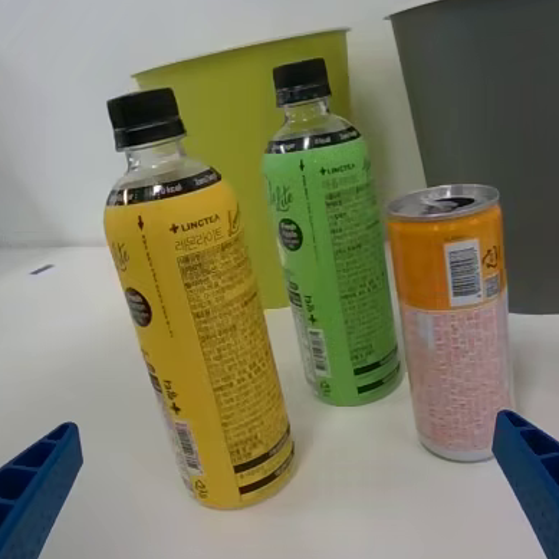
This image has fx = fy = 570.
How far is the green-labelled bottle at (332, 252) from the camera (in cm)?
33.6
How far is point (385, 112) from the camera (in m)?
0.583
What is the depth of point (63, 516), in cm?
30.9
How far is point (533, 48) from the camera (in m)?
0.338
